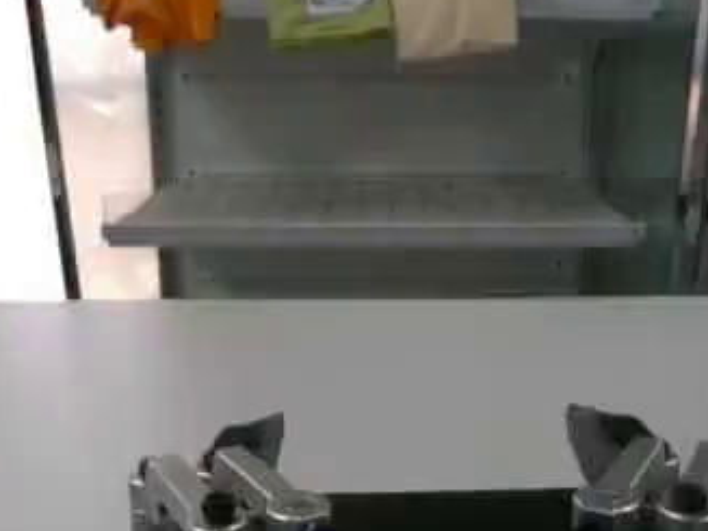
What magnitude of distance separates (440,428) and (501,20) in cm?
82.3

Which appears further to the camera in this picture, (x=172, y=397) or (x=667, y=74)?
(x=667, y=74)

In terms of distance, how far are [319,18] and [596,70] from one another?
64.5 cm

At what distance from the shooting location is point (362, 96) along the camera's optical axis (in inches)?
59.32

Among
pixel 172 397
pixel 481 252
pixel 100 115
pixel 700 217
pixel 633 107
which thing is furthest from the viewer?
pixel 100 115

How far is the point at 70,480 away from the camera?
15.83 inches

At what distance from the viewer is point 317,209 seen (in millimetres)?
1306

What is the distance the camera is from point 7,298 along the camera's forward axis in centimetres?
194.3

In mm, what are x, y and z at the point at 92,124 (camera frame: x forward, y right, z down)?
(1779, -624, -337)

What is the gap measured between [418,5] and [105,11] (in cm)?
48.0

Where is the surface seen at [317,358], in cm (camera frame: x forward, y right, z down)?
(54.7, -2.7, 7.0)

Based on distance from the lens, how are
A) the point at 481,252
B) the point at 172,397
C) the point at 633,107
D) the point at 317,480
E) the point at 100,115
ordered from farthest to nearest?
the point at 100,115
the point at 481,252
the point at 633,107
the point at 172,397
the point at 317,480

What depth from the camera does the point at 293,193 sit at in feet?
4.652

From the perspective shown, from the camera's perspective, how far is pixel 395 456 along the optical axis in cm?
41.2

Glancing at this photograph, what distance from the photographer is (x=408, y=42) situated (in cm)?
109.3

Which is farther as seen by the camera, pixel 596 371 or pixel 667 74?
pixel 667 74

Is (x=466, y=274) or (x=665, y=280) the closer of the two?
(x=665, y=280)

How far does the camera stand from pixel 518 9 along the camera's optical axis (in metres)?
1.092

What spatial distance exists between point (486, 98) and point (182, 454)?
1218 millimetres

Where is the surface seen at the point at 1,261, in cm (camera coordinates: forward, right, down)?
(192.2, -90.5, -1.0)

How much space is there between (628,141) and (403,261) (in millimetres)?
529

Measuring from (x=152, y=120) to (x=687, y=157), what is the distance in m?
1.053

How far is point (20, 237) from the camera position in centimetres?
189.5
